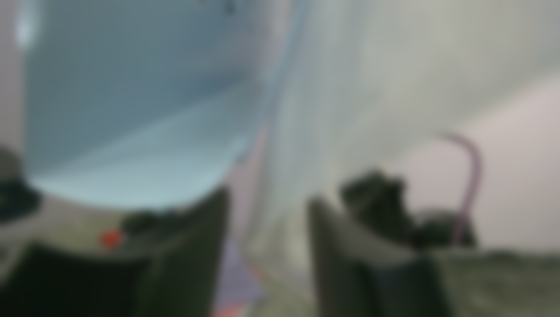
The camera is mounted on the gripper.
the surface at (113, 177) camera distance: 83 millimeters.
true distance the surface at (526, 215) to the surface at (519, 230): 30 millimeters.
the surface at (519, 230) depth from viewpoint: 539 millimeters.
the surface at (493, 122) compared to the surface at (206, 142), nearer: The surface at (206, 142).
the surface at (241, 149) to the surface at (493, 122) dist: 597 millimeters.
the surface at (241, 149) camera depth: 132 millimeters.
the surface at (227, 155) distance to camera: 121 millimeters.
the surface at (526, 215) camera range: 534 millimeters.
